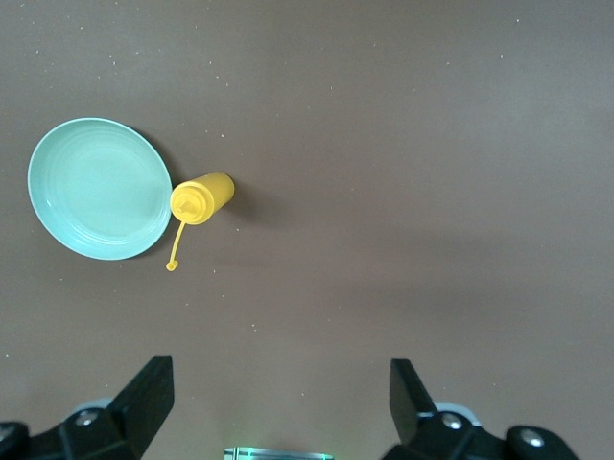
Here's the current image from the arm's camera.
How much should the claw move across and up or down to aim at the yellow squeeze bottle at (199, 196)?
102 millimeters to the left, 69 millimeters up

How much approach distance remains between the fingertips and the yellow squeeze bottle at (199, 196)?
233 millimeters

